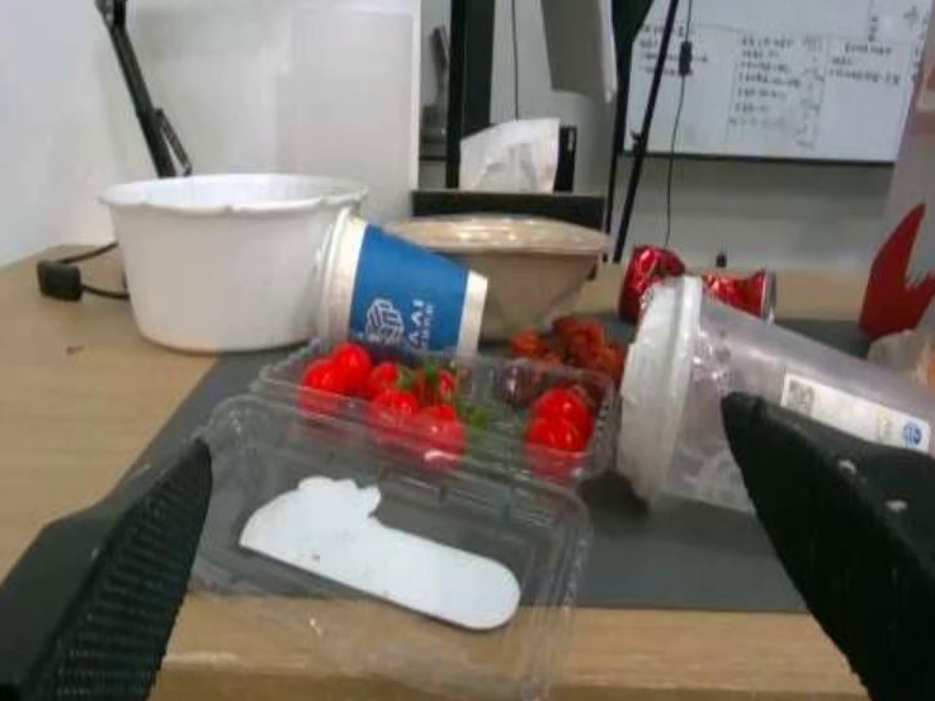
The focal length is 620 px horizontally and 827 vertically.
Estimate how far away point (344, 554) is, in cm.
26.2
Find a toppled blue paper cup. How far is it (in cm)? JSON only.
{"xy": [392, 292], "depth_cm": 43.5}
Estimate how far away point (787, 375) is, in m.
0.264
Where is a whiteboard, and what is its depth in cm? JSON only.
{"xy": [811, 6], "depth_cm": 239.2}
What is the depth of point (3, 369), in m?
0.449
